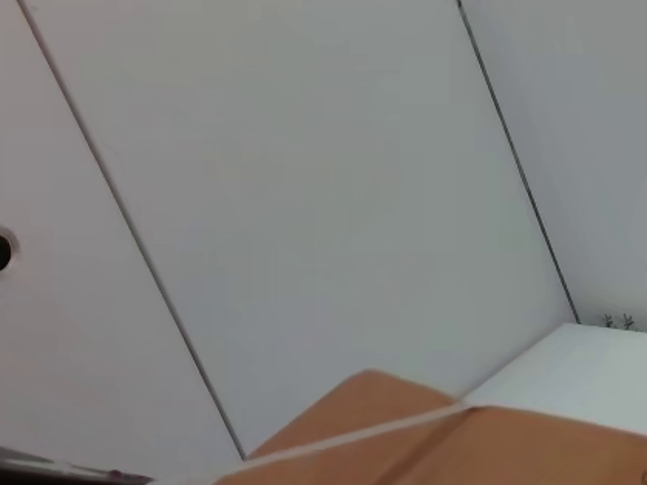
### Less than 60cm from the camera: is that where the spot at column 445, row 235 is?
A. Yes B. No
B

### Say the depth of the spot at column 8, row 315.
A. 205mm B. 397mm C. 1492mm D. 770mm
D

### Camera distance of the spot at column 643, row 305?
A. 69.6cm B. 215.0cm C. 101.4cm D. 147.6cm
C

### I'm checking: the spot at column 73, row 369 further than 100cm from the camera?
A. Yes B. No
B

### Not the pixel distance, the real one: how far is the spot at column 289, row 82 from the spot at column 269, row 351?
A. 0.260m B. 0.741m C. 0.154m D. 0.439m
A

